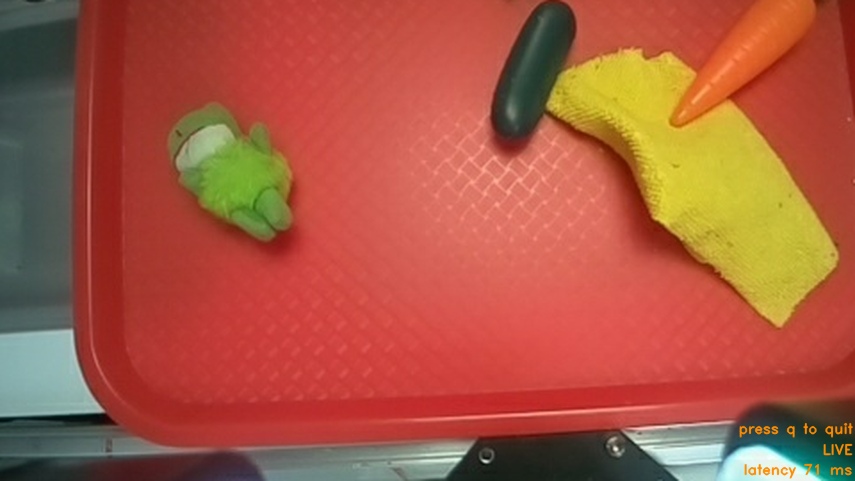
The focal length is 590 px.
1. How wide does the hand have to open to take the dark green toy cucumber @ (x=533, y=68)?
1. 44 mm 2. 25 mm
2
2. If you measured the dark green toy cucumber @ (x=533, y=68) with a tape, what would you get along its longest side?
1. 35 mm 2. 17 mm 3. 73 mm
3
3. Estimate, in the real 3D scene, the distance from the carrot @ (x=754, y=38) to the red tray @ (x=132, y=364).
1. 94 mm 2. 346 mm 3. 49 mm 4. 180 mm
2
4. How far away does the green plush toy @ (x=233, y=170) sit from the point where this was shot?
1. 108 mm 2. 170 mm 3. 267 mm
3
